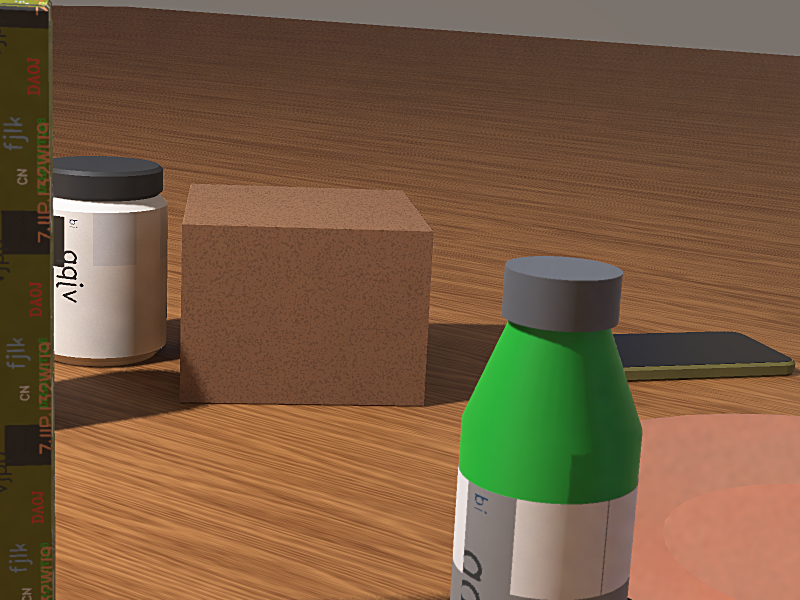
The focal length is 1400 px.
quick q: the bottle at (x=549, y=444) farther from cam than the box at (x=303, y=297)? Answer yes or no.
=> No
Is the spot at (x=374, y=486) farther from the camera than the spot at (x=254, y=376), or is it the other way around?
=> The spot at (x=254, y=376) is more distant.
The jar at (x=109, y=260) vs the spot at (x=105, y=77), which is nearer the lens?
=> The jar at (x=109, y=260) sits closer.
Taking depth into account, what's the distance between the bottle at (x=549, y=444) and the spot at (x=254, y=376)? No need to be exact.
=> About 348 mm apart.
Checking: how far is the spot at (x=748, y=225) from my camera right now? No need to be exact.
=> 1276 mm, roughly.
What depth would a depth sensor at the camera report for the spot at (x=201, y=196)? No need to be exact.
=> Estimated at 732 mm.
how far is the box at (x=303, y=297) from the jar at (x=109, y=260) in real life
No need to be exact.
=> approx 112 mm
